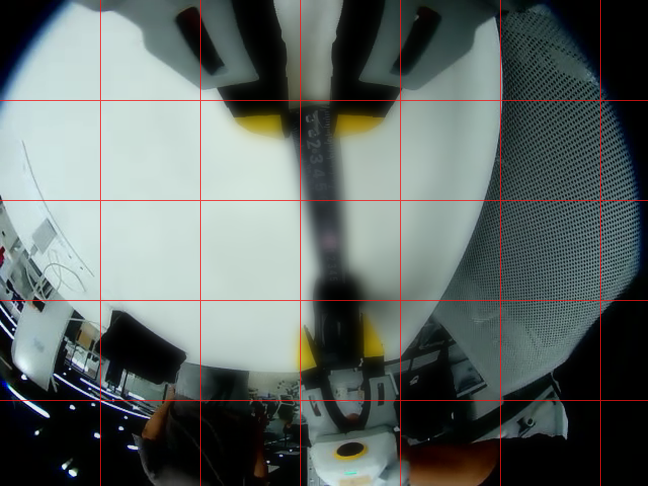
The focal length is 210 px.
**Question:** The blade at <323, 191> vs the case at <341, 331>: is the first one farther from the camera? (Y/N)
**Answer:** N

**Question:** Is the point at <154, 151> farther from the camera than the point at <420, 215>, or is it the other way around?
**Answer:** point at <420, 215>

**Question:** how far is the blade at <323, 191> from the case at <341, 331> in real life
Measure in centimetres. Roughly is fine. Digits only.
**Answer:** 12

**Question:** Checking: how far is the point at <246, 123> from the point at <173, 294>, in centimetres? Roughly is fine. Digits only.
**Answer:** 27

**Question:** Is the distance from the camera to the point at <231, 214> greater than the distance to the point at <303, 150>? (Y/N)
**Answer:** Y

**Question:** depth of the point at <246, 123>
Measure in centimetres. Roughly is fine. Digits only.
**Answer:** 8

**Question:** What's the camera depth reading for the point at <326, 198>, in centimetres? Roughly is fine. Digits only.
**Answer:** 15

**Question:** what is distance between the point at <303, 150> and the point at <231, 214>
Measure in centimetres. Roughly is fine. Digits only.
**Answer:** 8

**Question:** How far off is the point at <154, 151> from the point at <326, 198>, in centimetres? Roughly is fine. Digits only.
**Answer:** 14

